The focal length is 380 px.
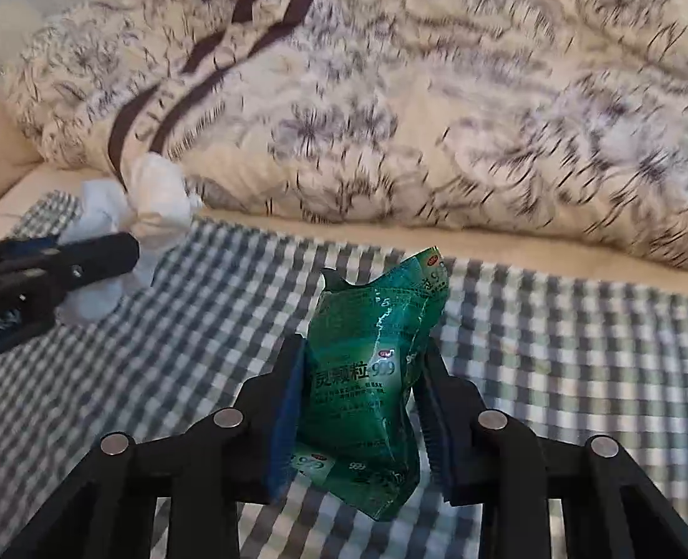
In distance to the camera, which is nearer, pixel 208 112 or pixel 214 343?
pixel 214 343

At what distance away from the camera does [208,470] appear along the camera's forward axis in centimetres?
6.3

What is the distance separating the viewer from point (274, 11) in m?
0.48

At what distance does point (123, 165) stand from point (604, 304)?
0.51 m

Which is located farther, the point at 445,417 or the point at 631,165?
the point at 631,165

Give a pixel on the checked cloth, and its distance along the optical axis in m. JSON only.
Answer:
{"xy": [579, 359], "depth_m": 0.193}

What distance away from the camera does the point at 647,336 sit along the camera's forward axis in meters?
0.18

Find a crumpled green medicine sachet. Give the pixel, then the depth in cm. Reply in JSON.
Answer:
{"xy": [373, 365], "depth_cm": 10.5}

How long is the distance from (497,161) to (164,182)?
205 millimetres

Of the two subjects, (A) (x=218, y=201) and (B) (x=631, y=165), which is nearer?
(B) (x=631, y=165)

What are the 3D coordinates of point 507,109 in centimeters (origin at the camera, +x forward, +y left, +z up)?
(24.9, -12.2, 12.5)

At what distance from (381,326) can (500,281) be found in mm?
158

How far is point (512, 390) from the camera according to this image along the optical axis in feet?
0.63

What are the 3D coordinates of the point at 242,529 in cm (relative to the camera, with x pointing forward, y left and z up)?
(16.5, 5.3, -13.1)

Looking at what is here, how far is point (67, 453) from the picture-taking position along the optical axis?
0.651 ft

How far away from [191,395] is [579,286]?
0.26 m

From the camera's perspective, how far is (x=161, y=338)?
0.26 m

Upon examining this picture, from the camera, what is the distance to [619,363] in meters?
0.18

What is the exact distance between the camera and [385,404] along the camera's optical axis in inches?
3.98
